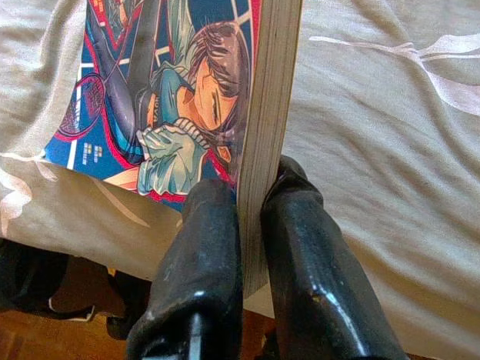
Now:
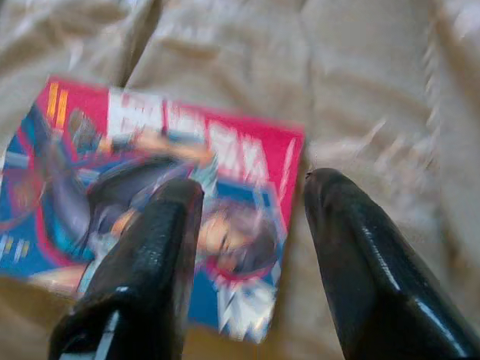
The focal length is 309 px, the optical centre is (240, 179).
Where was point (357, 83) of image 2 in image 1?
out of view
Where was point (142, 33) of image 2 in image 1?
out of view
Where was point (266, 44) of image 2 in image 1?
out of view
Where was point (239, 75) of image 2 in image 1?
out of view
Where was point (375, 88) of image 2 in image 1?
out of view
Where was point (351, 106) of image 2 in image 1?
out of view
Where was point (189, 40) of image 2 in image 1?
out of view
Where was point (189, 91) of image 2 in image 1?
out of view
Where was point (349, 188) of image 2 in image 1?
on the gripper
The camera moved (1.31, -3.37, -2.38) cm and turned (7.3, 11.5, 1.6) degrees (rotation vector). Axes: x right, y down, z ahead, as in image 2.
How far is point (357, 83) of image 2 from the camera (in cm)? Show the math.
Same point in image 1: out of view, so can't triangulate
Depth ≈ 25.1 cm
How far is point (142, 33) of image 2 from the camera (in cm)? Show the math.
Same point in image 1: out of view, so can't triangulate
Depth ≈ 26.3 cm
